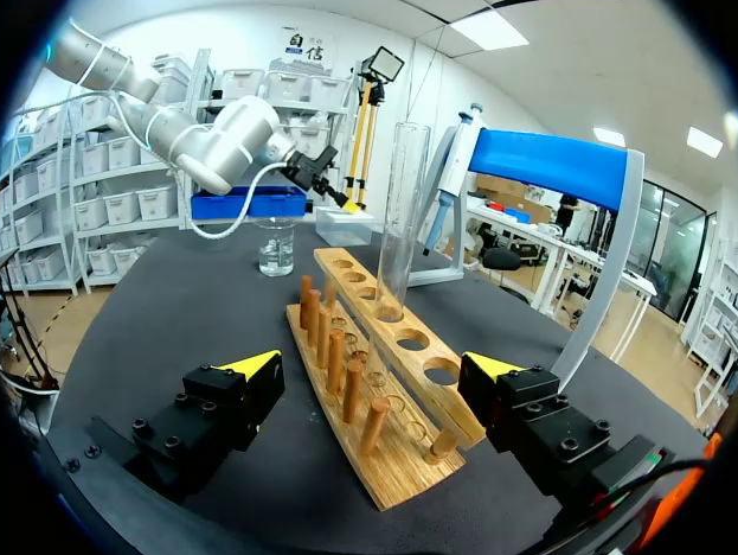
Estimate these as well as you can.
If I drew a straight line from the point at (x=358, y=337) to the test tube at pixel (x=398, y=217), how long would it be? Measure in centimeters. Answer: 15.1 cm
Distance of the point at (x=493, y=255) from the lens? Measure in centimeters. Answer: 140.6 cm
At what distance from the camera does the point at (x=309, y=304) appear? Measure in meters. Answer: 0.215 m
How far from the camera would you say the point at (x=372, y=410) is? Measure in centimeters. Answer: 11.7 cm
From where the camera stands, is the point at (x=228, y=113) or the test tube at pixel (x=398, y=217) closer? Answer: the test tube at pixel (x=398, y=217)
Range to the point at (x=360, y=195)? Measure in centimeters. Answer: 201.0 cm
